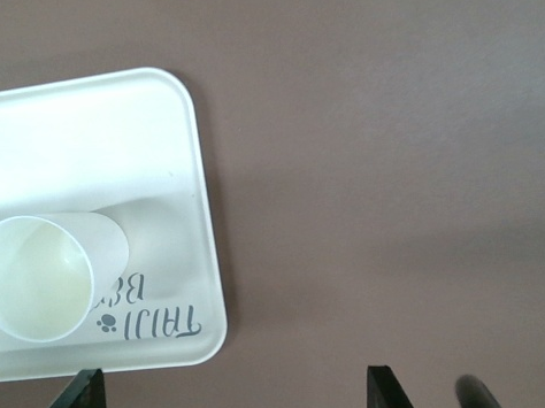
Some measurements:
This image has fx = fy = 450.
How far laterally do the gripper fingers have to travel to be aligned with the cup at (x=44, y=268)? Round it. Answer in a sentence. For the fingers to line up with the cup at (x=44, y=268), the hand should shift 15 centimetres to the left.
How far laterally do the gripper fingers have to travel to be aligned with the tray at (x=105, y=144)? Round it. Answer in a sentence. For the fingers to line up with the tray at (x=105, y=144), the hand should shift 11 centimetres to the left.
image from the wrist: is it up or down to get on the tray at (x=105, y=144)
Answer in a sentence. In image space, the end effector points at the tray at (x=105, y=144) after moving up.
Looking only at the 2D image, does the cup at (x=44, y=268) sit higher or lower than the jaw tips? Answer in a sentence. In the 2D image, the cup at (x=44, y=268) appears higher than the jaw tips.
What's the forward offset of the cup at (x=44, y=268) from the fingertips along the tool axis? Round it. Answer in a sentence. In the gripper's forward direction, the gap from the tips to the cup at (x=44, y=268) measures 16 centimetres.
